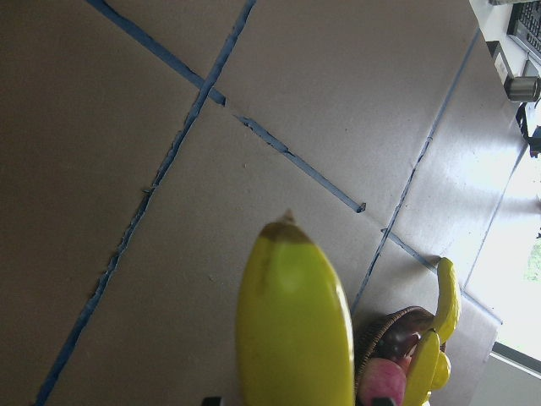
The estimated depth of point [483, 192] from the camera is 85.3cm.
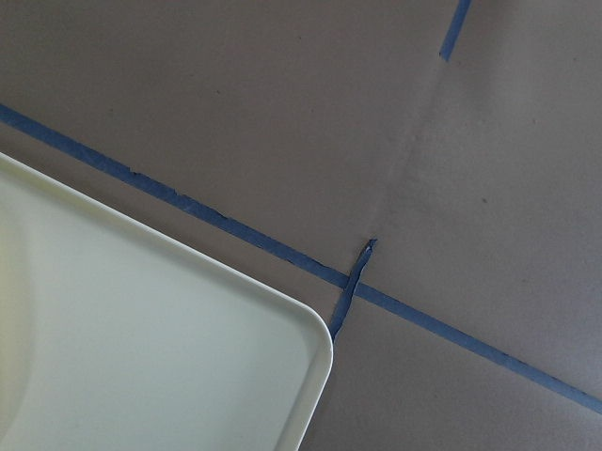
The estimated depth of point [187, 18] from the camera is 30.8cm.
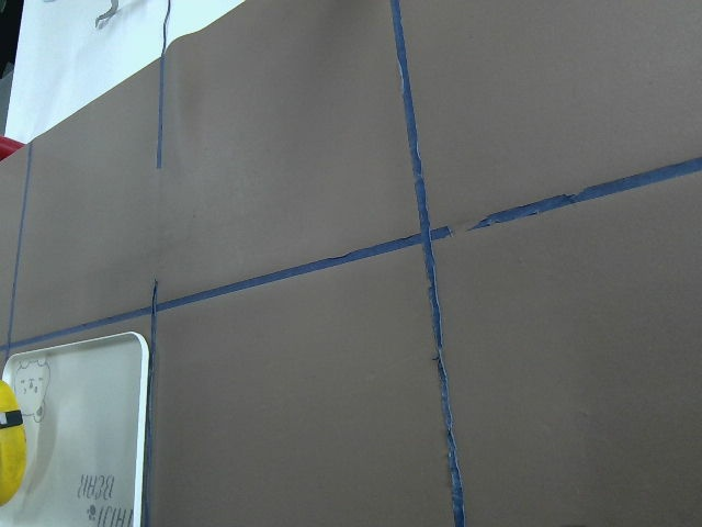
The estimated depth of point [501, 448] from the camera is 39.9cm.
